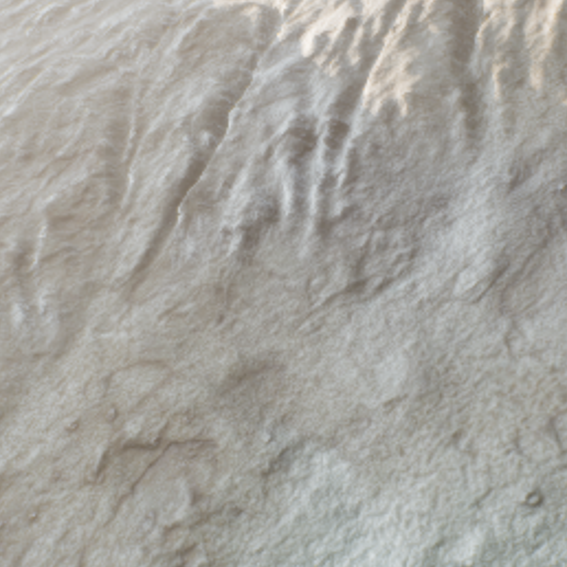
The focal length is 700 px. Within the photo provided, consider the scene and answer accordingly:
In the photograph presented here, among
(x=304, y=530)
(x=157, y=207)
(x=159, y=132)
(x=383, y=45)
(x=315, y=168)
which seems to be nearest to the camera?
(x=304, y=530)

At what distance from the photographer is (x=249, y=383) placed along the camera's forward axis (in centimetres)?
2024

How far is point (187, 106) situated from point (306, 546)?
23.5m

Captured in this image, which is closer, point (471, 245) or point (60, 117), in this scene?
point (471, 245)

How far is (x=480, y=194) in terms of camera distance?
2180 cm

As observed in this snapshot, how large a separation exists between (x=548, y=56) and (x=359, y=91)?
7.26 metres

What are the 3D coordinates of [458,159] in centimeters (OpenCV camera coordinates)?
(569, -412, 2331)

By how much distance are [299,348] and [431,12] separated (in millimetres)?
17033

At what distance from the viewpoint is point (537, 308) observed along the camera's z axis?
1779 cm

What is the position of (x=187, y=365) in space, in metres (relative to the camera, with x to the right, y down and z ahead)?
(-2.95, 2.48, 21.36)

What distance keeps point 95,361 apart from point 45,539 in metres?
6.37

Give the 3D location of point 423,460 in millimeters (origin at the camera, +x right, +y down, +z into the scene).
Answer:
(3053, 3891, 15846)

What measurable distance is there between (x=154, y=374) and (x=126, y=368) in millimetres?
1220

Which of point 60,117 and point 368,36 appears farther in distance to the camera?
point 60,117

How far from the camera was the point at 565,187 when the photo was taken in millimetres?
20539

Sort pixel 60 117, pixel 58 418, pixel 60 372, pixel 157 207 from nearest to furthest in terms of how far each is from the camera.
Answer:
1. pixel 58 418
2. pixel 60 372
3. pixel 157 207
4. pixel 60 117

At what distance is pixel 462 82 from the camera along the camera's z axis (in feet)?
85.6

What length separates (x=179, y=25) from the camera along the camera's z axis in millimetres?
42209

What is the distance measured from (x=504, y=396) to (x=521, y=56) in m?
14.2

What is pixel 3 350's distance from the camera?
24.6m

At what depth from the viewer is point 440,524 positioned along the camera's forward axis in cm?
1435

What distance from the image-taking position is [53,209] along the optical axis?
30.6 m

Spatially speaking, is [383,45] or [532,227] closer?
[532,227]
